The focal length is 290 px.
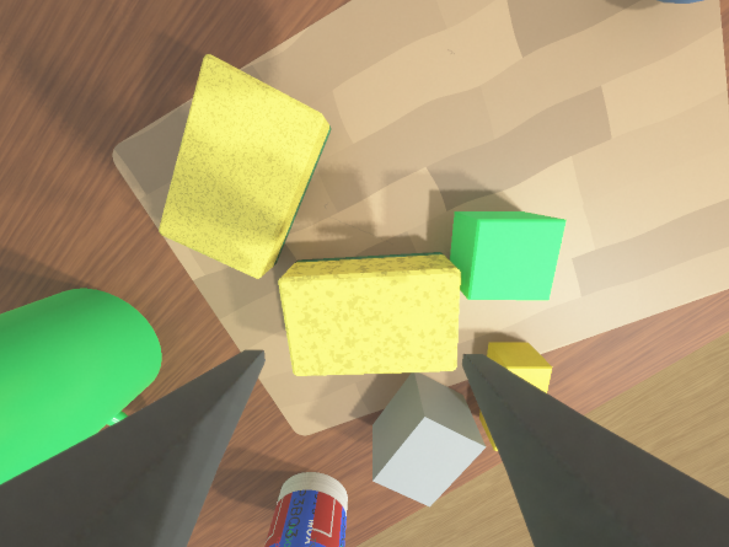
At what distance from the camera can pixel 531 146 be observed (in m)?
0.164

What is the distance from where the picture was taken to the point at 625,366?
0.206 metres

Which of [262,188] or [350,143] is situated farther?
[350,143]

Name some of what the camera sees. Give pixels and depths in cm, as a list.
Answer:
- sponge (371, 314): 15.4 cm
- block (505, 253): 14.0 cm
- mug (49, 380): 14.0 cm

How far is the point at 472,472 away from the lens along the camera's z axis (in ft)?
0.786

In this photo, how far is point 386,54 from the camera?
0.151 m

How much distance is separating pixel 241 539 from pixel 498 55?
0.432 meters

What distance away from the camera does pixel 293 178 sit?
142 mm

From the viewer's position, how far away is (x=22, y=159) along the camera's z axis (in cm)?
17.0

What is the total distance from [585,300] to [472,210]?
0.099 metres

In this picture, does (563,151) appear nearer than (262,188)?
No

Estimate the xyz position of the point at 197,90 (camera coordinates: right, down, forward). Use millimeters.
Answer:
(-78, -85, 131)

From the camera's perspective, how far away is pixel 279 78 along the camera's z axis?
15.5 centimetres

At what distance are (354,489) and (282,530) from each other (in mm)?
67

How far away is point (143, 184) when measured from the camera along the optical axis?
6.83 inches

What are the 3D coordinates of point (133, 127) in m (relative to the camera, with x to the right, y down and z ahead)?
(-0.135, -0.085, 0.164)

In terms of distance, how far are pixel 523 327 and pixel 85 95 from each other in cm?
30.3
